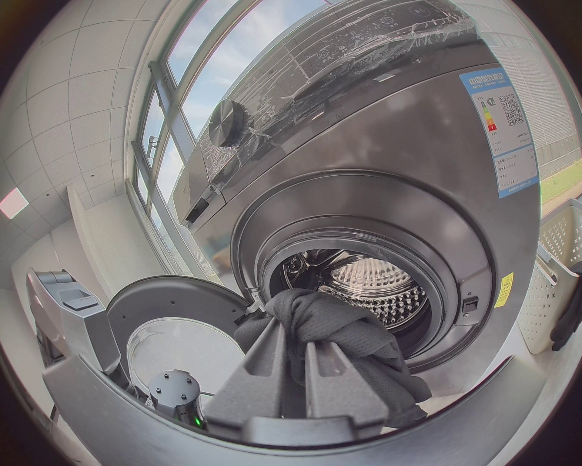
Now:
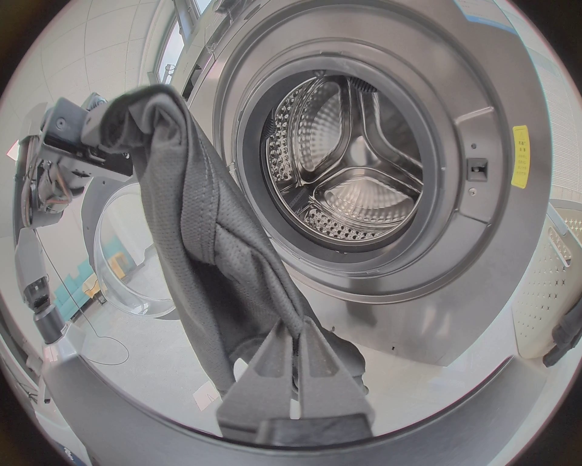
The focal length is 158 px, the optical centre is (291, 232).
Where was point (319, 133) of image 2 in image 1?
hidden
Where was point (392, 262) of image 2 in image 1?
[412, 352]
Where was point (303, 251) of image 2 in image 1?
hidden
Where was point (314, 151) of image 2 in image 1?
hidden
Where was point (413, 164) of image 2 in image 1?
hidden
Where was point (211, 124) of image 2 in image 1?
[228, 257]
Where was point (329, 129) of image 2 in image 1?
hidden
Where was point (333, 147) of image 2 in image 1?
hidden
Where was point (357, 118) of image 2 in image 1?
hidden
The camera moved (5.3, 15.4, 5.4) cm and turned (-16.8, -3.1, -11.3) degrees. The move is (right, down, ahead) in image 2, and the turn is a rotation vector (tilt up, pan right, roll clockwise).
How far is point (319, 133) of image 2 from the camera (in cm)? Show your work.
In image 1: hidden, so can't triangulate
Estimated depth ≈ 44.7 cm
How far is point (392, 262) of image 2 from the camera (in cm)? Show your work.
In image 1: (412, 352)
Lens distortion: too large to triangulate
Estimated depth ≈ 19.7 cm
